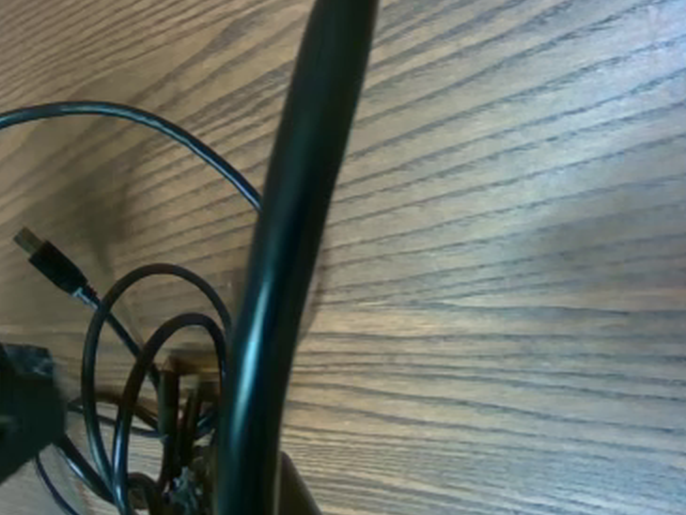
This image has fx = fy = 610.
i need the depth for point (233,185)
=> 0.251 metres
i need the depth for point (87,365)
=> 0.288 metres
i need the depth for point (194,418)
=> 0.281 metres
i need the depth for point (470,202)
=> 0.210 metres
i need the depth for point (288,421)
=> 0.261 metres
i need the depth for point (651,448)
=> 0.198 metres
